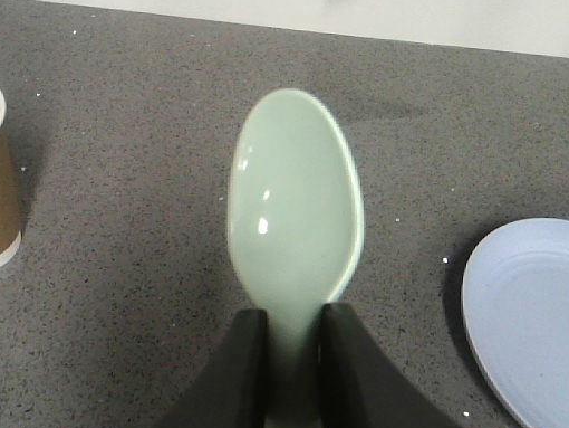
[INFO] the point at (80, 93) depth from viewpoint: 0.541 m
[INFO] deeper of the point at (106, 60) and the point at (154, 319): The point at (106, 60)
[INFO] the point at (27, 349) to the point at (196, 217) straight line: 0.161 m
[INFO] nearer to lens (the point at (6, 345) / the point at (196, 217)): The point at (6, 345)
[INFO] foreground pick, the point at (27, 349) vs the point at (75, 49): The point at (27, 349)
